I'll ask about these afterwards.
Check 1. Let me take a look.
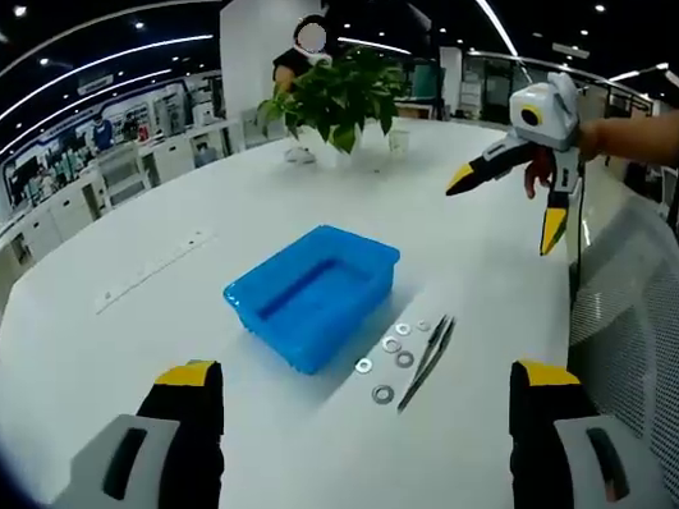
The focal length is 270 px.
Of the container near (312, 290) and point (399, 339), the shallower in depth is point (399, 339).
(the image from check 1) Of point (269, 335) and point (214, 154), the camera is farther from point (214, 154).
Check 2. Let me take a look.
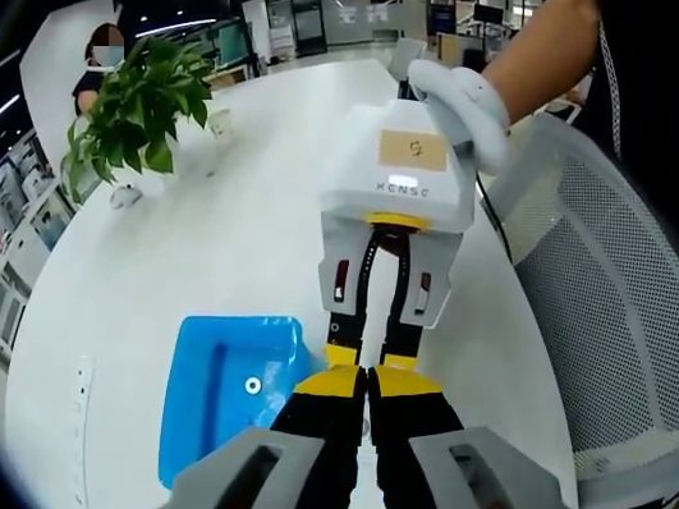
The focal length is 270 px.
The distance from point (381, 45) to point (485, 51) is 2212 mm.
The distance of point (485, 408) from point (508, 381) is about 34 mm.
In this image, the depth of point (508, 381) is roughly 188 mm.
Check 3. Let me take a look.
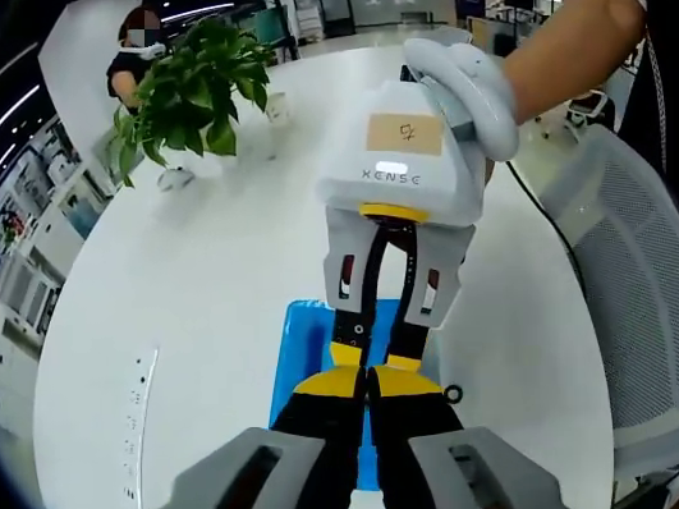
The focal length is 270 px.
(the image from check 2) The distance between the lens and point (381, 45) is 4459 mm.
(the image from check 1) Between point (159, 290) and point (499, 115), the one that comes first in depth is point (159, 290).
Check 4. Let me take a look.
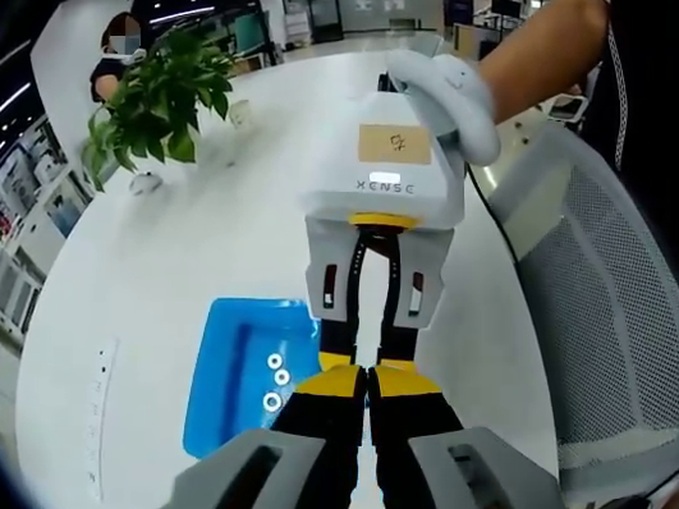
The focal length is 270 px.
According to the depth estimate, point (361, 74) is 869 mm from the camera.
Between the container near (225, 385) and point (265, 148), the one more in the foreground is the container near (225, 385).
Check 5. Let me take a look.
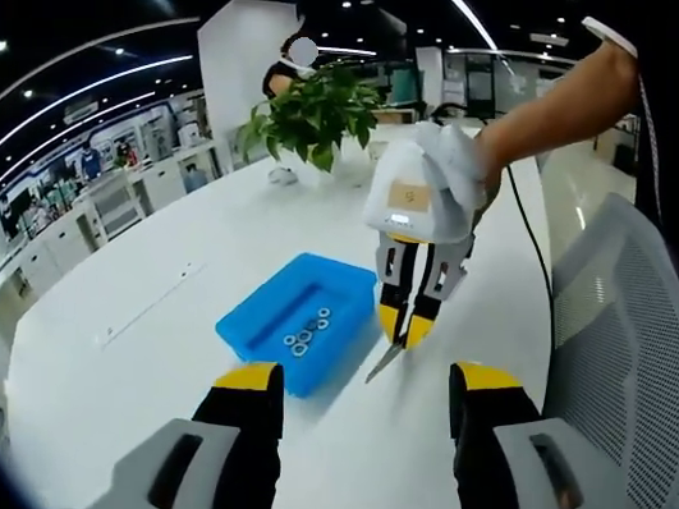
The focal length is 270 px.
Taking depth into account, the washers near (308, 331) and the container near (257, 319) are 67 mm apart.
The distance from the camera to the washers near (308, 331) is 317 mm.
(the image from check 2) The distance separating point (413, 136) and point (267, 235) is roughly 296 mm.
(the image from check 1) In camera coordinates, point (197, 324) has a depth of 296 mm.
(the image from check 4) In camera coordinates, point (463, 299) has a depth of 274 mm.
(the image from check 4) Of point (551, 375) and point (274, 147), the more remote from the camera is point (274, 147).
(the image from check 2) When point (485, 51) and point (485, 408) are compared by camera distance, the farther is point (485, 51).
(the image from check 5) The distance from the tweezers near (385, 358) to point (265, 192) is 659 mm.
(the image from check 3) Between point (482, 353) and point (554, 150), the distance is 2118 mm.
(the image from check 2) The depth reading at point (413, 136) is 92 mm.
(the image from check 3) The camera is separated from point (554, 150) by 1463 mm.
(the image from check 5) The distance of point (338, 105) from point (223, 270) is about 457 mm.
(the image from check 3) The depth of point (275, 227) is 407 mm.
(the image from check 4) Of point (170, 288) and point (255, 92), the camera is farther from point (255, 92).
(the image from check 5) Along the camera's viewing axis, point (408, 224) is 154 mm out.
